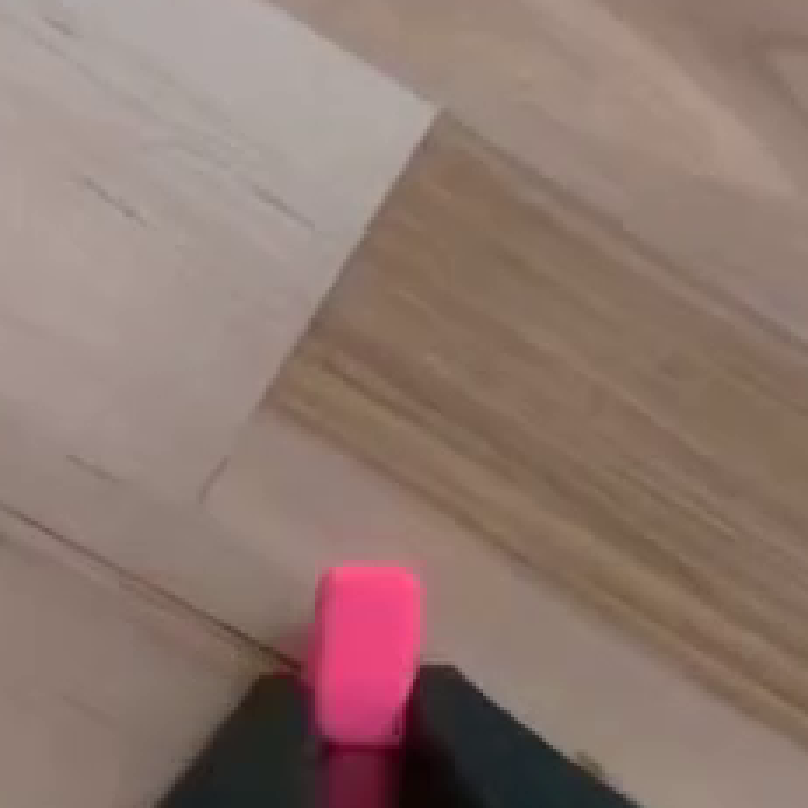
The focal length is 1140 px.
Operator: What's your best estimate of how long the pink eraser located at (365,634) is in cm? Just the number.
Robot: 1.5
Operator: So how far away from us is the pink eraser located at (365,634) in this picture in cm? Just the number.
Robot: 9.7
